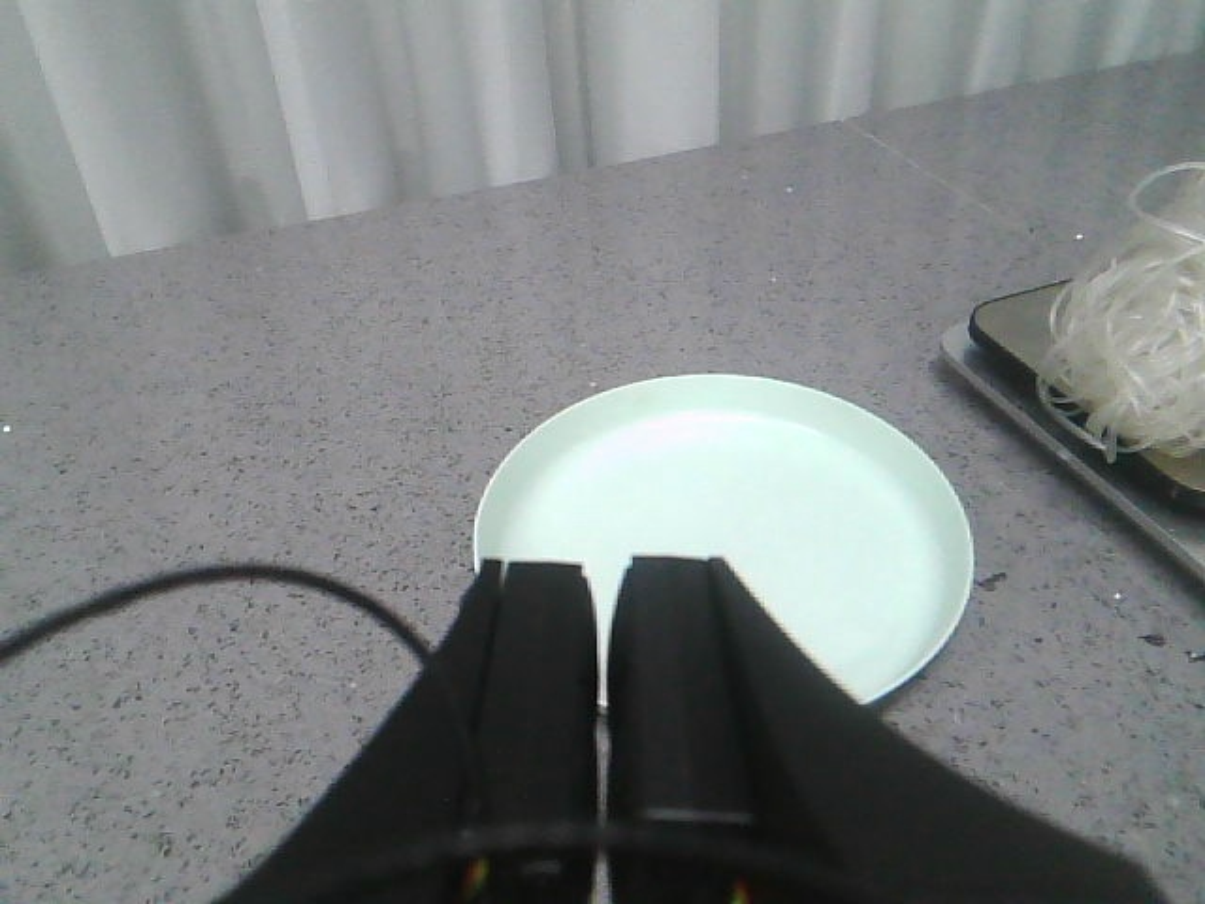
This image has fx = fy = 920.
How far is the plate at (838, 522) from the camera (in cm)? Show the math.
Actual size ~ 18.1 cm
Edge pixels: (484, 494), (969, 561)
Apparent size = sqrt((969 - 484)**2 + (561 - 494)**2) = 490 px
Distance = focal length * actual size / apparent size = 920 * 18.1 / 490 = 34.0 cm
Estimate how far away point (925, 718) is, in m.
0.298
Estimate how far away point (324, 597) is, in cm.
35.3
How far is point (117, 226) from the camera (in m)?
0.592
